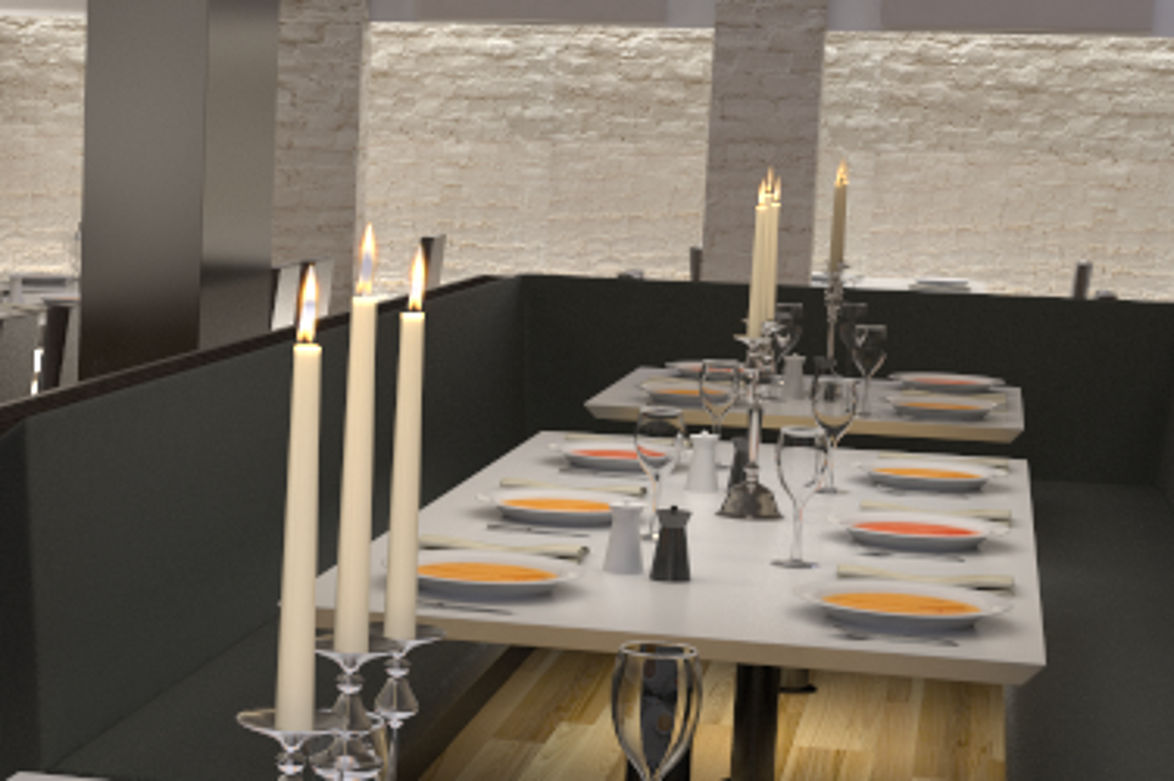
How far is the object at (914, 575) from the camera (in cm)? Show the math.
Endpoints: (836, 567), (1015, 583)
Actual size ≈ 29.1 cm
Size in the image = √((1015 - 836)² + (583 - 567)²) = 180 px
Focal length ≈ 2770 px
Distance from the camera = focal length × actual size / size in the image = 2770 × 29.1 / 180 = 447.8 cm
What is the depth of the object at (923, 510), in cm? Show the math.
Endpoints: (864, 501), (1014, 517)
Actual size ≈ 28.7 cm
Size in the image = √((1014 - 864)² + (517 - 501)²) = 151 px
Distance from the camera = focal length × actual size / size in the image = 2770 × 28.7 / 151 = 526.5 cm
